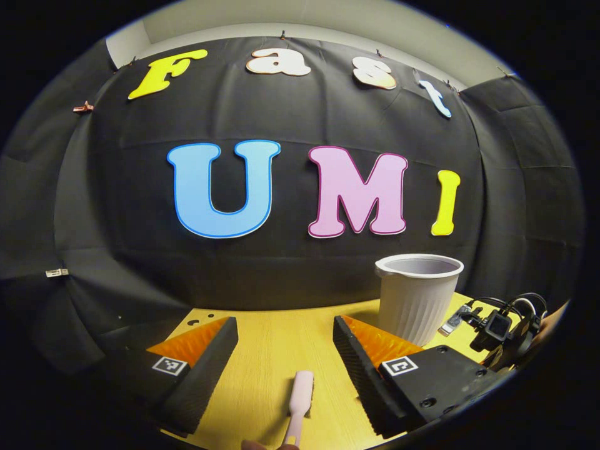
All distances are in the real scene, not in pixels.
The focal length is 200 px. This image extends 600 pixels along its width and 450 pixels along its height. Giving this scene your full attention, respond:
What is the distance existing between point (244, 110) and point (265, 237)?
1.535 ft

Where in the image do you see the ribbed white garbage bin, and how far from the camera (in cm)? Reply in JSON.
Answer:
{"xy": [417, 293], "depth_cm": 34.4}

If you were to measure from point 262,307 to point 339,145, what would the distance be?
0.649 metres

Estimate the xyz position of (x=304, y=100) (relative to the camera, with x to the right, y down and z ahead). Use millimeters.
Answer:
(25, -476, 552)

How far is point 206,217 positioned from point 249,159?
228 mm

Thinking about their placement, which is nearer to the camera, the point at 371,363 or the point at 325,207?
the point at 371,363

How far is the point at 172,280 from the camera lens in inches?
20.84

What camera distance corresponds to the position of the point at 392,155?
1.986 ft

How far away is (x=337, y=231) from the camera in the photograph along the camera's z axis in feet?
1.944

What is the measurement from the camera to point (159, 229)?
50.3cm

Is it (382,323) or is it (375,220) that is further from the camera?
(375,220)

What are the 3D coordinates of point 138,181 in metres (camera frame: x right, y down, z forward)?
(-0.521, -0.166, 0.479)

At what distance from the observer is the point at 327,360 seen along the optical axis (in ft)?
1.242

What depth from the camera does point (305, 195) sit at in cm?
57.1

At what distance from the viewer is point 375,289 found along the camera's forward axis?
2.159 ft

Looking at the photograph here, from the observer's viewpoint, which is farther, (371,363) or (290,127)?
(290,127)

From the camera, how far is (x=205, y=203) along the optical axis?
520mm

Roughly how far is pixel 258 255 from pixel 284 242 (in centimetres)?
8.7
